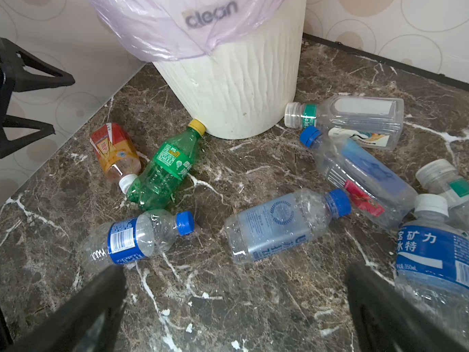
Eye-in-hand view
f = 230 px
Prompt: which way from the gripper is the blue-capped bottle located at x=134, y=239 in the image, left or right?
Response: left

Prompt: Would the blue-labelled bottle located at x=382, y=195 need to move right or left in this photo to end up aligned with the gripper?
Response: left

